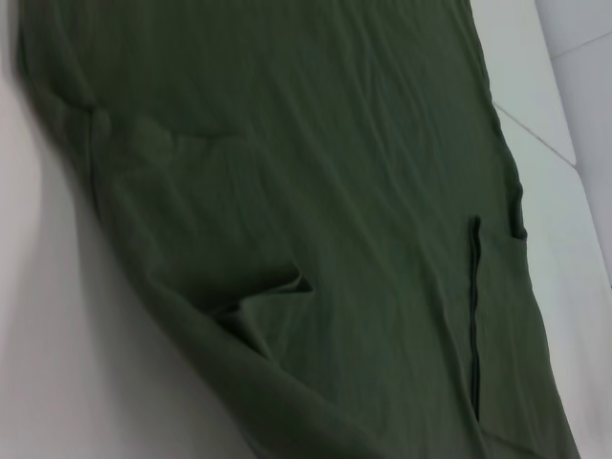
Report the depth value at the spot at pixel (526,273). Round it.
0.54 m.

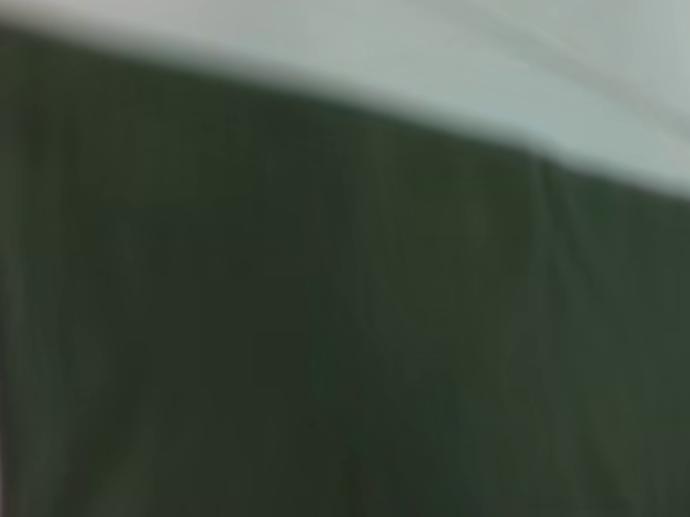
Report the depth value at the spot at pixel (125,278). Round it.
0.29 m.

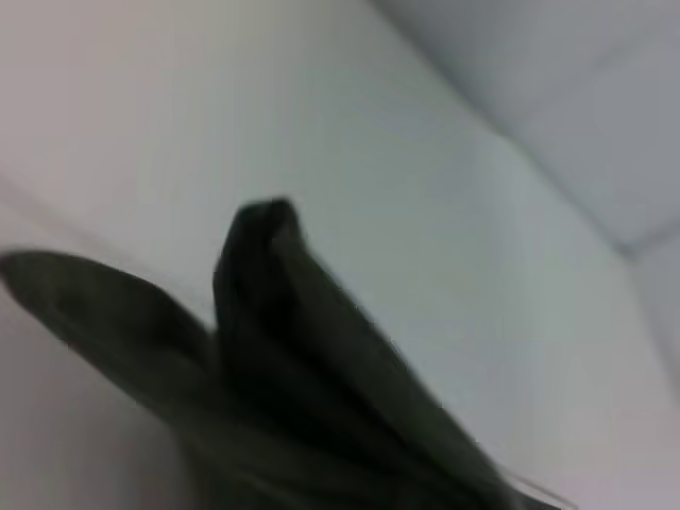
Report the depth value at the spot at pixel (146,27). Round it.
0.44 m.

